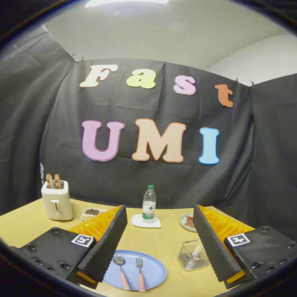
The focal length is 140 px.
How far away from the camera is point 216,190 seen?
2.839 feet

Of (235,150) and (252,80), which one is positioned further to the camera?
(252,80)

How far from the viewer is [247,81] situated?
1133 mm

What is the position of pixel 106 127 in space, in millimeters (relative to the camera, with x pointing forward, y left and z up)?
(898, 289, 166)

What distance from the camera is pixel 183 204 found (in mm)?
852

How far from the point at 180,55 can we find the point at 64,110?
2354mm

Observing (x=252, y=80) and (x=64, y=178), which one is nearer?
(x=64, y=178)

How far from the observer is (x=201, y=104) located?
96.2 centimetres

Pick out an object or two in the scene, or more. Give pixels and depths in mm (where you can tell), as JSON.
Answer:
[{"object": "wire cutlery holder", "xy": [192, 256]}, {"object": "white coaster", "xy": [145, 222], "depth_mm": 558}, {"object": "blue plate", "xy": [154, 270]}, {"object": "toaster", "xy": [57, 203], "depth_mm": 422}, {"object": "spoon", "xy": [120, 262]}, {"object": "small dish", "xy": [92, 212], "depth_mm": 573}]

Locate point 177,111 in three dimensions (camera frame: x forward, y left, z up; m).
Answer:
(0.943, -0.207, 0.313)

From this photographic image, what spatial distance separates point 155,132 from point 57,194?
2.378 feet

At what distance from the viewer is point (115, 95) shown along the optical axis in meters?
0.930

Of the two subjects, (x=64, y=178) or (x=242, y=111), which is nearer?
(x=64, y=178)

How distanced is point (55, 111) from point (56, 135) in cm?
24.4

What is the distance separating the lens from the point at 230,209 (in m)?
0.865

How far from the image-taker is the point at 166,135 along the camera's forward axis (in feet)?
2.998

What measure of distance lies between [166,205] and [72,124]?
0.952 metres

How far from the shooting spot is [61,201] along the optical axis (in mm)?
438
